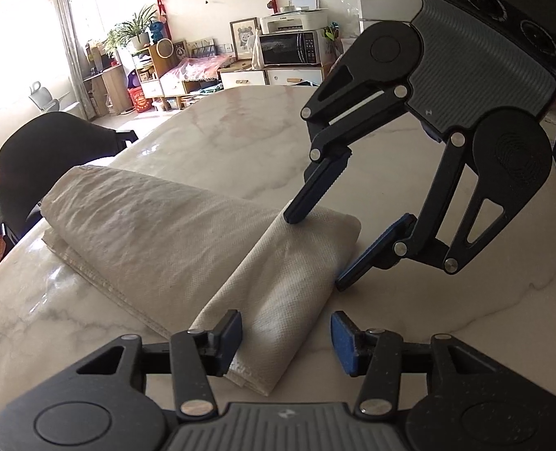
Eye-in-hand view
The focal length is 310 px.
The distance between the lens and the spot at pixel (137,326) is 0.185m.
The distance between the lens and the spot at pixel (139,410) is 0.050m.
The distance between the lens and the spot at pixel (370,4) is 1.243m.
